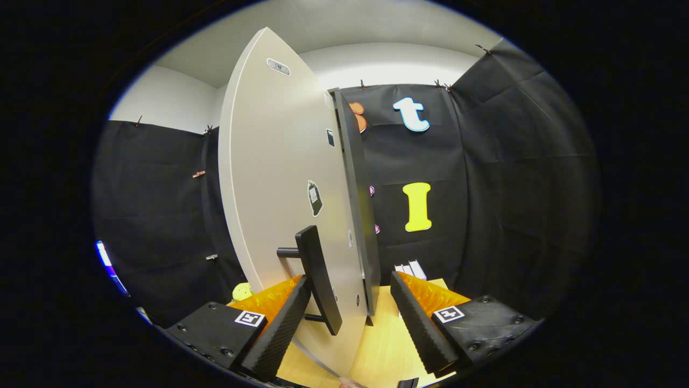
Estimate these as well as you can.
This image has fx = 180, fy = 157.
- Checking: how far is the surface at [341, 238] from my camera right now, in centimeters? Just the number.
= 29.5
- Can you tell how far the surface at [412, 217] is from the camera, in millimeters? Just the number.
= 820
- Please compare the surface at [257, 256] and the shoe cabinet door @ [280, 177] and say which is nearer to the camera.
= surface at [257, 256]
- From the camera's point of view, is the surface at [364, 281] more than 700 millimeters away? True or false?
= False
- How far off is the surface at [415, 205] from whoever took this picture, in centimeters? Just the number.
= 81.3
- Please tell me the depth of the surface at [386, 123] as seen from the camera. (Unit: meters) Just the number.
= 0.792
